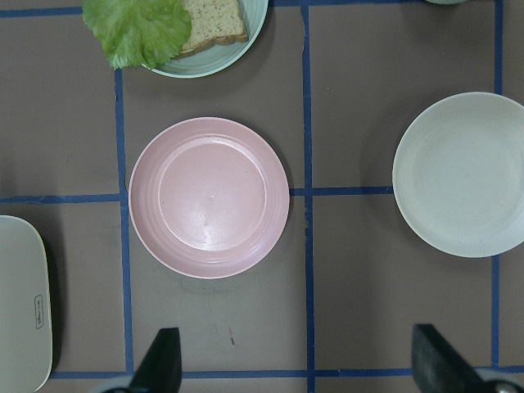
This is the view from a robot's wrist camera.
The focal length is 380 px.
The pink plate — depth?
Close to 49.7 cm.
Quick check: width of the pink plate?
Probably around 20.3 cm.
